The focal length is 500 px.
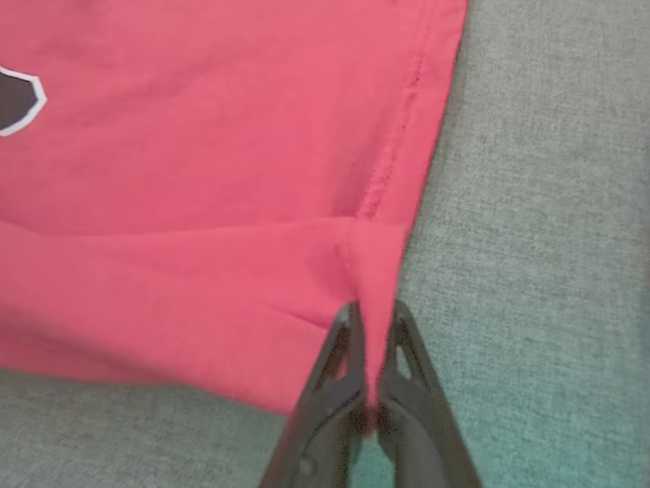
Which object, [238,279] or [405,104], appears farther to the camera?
[405,104]

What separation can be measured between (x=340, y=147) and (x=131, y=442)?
103 millimetres

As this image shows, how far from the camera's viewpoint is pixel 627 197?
148 mm

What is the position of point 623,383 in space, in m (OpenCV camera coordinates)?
(0.078, 0.036, 0.121)

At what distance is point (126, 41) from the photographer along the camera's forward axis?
0.193 meters

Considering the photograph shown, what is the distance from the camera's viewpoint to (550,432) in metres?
0.118

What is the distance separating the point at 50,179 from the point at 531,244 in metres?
0.148

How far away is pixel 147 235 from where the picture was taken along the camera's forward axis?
14.5cm

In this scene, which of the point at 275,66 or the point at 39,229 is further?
the point at 275,66

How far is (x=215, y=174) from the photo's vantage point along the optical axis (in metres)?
0.158

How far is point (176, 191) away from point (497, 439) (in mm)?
116

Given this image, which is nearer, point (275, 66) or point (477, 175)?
point (477, 175)

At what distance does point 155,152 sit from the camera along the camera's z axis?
6.46 inches

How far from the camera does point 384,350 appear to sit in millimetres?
87

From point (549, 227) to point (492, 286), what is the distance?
28mm

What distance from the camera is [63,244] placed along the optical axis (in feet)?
0.461

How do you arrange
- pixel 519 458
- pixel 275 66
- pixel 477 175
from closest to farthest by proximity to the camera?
1. pixel 519 458
2. pixel 477 175
3. pixel 275 66

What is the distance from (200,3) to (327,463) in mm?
195

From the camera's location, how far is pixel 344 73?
0.179 meters

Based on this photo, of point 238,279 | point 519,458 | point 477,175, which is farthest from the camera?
point 477,175

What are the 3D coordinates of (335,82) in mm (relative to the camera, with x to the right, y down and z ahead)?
(4, -56, 177)

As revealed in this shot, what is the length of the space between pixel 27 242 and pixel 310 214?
0.253 feet

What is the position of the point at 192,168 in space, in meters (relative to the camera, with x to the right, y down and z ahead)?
(-0.041, -0.023, 0.160)
